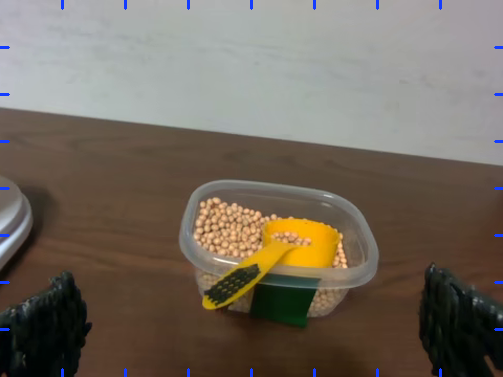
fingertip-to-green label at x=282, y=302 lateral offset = 0.03 m right
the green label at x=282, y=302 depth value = 0.27 m
